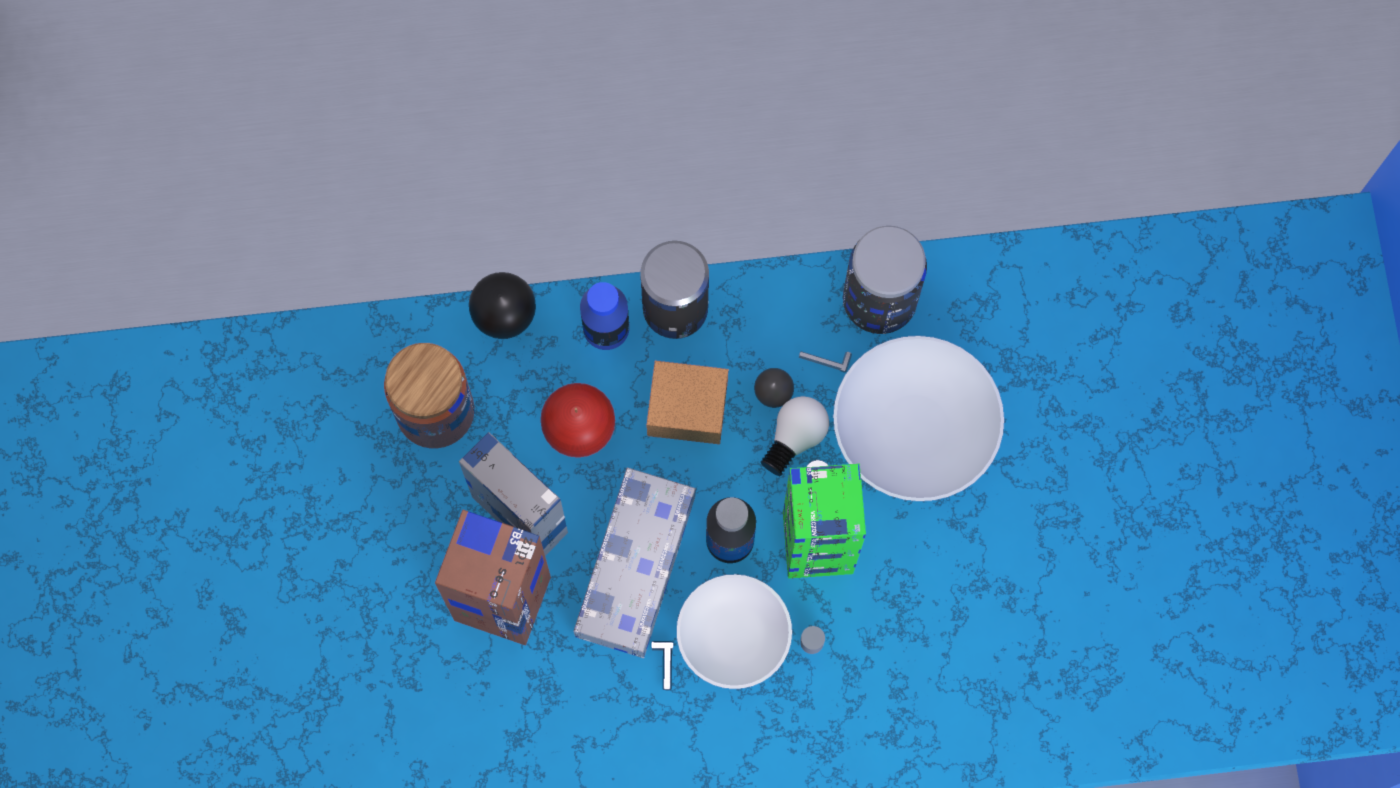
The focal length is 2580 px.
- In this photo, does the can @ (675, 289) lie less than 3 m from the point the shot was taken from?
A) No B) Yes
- B) Yes
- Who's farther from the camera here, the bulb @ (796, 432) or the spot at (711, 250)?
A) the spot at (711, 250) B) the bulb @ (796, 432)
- A) the spot at (711, 250)
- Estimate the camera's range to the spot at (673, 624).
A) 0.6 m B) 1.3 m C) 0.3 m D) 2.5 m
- D) 2.5 m
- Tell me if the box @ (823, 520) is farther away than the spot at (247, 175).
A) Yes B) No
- B) No
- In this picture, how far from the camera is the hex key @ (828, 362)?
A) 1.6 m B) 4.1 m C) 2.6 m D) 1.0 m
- C) 2.6 m
